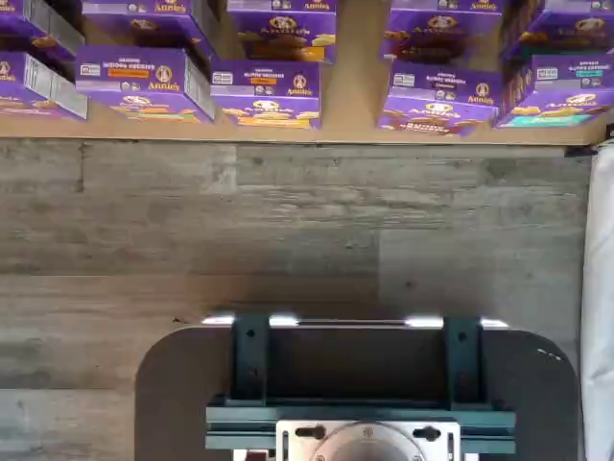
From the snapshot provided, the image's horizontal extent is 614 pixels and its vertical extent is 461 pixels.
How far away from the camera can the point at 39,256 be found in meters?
1.000

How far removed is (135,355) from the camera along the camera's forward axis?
3.274 feet

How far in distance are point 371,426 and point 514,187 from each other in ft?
1.823

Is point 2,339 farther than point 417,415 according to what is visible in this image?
Yes

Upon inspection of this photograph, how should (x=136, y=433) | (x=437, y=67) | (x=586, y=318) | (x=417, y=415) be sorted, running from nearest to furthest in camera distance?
(x=417, y=415) < (x=136, y=433) < (x=437, y=67) < (x=586, y=318)

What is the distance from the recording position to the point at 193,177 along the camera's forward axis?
0.992 meters

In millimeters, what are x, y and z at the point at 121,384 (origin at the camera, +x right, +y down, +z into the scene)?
(-333, 246, 999)

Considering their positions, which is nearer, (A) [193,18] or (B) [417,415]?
(B) [417,415]

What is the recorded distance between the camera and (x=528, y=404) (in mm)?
638

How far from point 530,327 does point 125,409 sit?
703 millimetres

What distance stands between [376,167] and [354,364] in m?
0.427

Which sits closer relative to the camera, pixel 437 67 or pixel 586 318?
pixel 437 67

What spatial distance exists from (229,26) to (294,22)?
189 millimetres

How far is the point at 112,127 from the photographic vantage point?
933 mm

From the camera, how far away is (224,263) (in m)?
0.993

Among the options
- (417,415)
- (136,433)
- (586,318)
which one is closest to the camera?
(417,415)

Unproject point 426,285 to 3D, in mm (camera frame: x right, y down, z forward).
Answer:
(190, 76, 985)

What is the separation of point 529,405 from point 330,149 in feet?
1.729

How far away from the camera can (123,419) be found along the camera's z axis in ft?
3.281

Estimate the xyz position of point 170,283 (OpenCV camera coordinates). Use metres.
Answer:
(-0.249, 0.074, 0.995)

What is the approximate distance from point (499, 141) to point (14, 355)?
0.892m

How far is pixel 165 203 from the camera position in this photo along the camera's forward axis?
39.13 inches

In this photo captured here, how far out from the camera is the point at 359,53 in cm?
90.8
